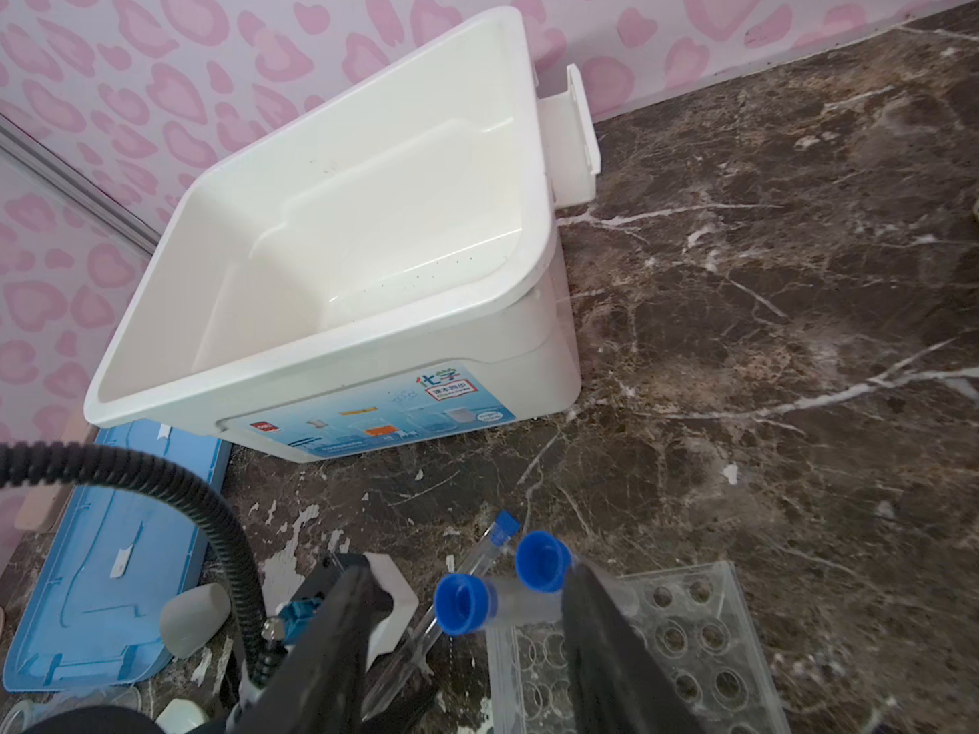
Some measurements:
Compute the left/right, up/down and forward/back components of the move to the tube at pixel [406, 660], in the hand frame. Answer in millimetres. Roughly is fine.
Left: 34mm, then down: 225mm, then forward: 113mm

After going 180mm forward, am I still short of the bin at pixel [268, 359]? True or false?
False

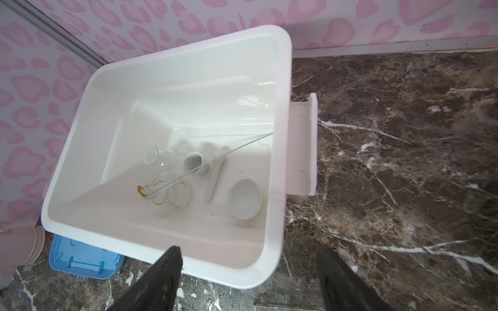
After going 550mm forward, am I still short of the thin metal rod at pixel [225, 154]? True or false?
False

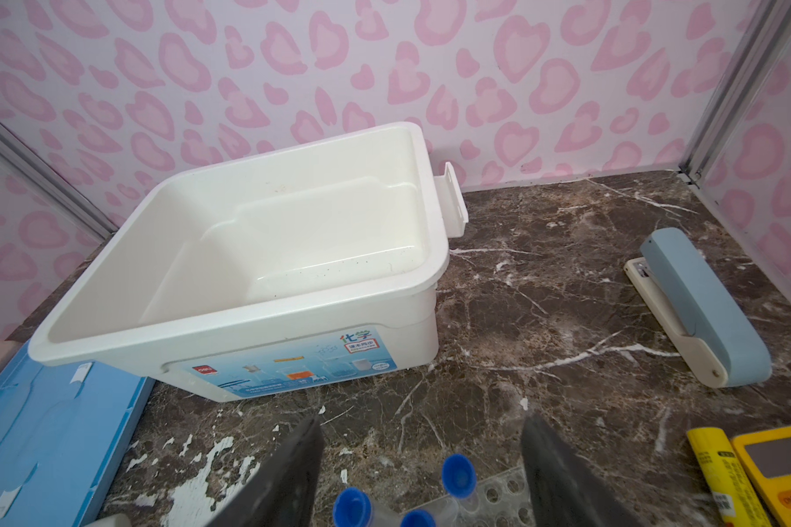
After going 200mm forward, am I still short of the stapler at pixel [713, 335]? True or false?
False

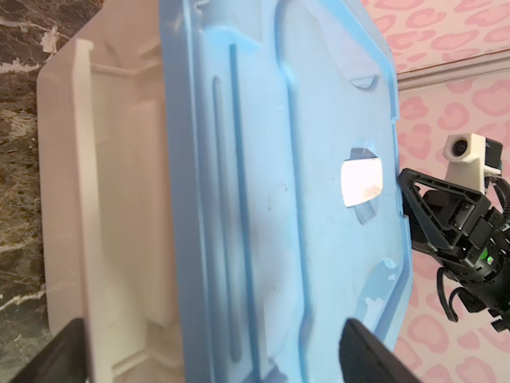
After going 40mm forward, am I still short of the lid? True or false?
True

